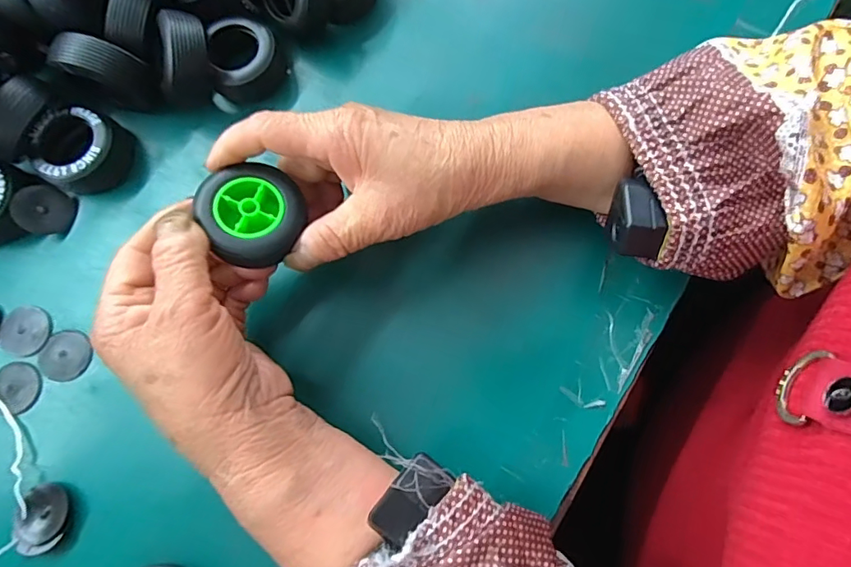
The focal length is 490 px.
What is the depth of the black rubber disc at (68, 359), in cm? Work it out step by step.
Edges: (37, 356), (92, 356)
True span ≈ 3.1 cm
Span in pixels = 92 - 37 = 55 px
Depth = focal length × true span / span in pixels = 490 × 3.1 / 55 = 27.6 cm
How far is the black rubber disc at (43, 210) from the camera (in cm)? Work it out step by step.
Edges: (8, 210), (77, 210)
True span ≈ 4.1 cm
Span in pixels = 77 - 8 = 69 px
Depth = focal length × true span / span in pixels = 490 × 4.1 / 69 = 29.1 cm
